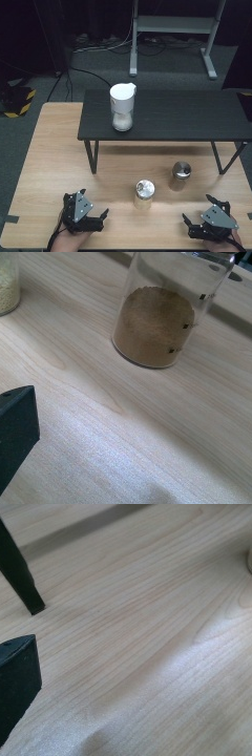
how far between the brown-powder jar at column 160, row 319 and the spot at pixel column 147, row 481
Best guess: 0.094 m.
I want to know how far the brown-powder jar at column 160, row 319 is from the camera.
That's 0.144 m.
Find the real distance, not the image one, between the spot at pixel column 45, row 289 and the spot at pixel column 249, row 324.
They're about 0.234 m apart.
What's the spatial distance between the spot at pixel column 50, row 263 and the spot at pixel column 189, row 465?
roughly 0.238 m
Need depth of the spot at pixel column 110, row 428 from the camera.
0.129 m from the camera.
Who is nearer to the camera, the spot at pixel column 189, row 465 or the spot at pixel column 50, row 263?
The nearer one is the spot at pixel column 189, row 465.
